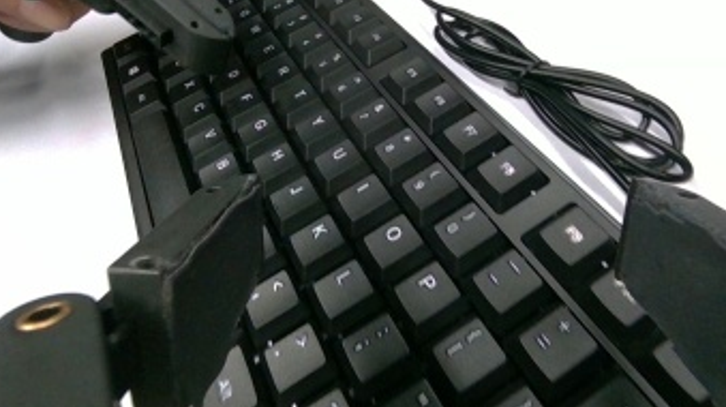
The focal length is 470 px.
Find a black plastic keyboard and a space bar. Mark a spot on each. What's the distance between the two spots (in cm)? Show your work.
Black plastic keyboard: pixel (442, 309), depth ≈ 12.1 cm
Space bar: pixel (155, 148), depth ≈ 18.5 cm
Gap in the image plane ≈ 11.6 cm
Depth gap = 18.5 - 12.1 = 6.4 cm
Total distance = sqrt(gap in the image plane^2 + depth gap^2) = sqrt(11.6^2 + 6.4^2) = 13.2 cm
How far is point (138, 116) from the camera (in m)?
0.20
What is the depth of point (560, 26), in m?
0.21
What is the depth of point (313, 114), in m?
0.17
